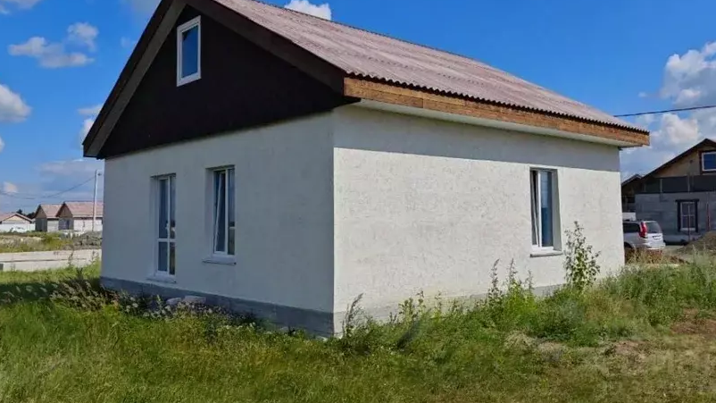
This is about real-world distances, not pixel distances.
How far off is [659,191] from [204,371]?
3262 cm

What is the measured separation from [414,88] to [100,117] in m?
7.98

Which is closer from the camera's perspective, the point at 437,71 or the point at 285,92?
the point at 285,92

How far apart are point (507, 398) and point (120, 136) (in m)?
10.1

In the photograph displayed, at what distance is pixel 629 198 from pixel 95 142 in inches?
1377

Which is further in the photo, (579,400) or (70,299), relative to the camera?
(70,299)

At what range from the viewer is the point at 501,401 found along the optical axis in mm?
5622

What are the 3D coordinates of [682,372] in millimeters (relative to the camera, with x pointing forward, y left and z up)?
(6516, -3413, -1790)

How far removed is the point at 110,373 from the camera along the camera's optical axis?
605cm

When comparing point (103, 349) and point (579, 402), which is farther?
point (103, 349)

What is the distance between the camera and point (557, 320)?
8.37m

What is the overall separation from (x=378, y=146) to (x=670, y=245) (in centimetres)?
2800

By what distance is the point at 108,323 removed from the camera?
8423 mm

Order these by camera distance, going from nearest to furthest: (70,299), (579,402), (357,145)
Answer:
(579,402), (357,145), (70,299)

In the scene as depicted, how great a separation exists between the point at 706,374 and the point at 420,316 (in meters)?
3.42

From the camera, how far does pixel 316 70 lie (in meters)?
7.72

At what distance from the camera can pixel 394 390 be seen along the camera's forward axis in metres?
5.81

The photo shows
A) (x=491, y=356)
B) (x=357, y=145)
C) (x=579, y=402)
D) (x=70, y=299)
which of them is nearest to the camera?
(x=579, y=402)

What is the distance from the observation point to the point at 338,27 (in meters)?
12.8

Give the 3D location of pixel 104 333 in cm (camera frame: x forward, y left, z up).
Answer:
(789, 318, -166)

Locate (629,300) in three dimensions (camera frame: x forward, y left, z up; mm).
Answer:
(10234, -4497, -1635)

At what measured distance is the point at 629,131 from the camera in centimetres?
1172

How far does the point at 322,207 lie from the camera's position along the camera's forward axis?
26.2 ft
